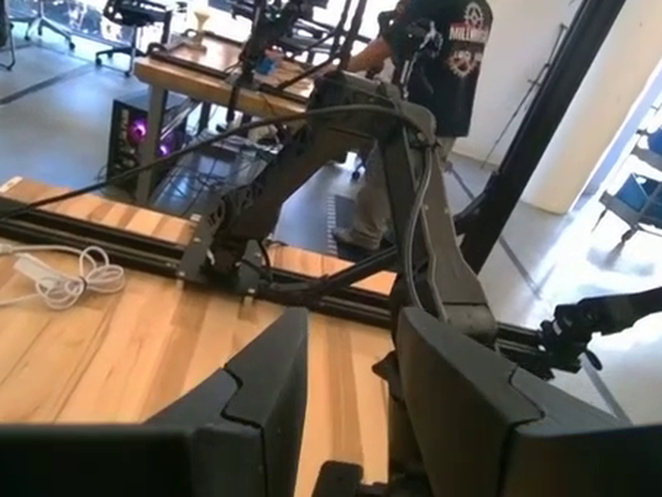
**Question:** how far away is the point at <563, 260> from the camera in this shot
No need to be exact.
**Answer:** 3.7 meters from the camera.

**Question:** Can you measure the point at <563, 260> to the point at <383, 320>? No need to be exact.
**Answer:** It's about 3.3 meters.

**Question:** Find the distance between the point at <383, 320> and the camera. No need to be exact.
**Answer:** Roughly 0.8 meters.

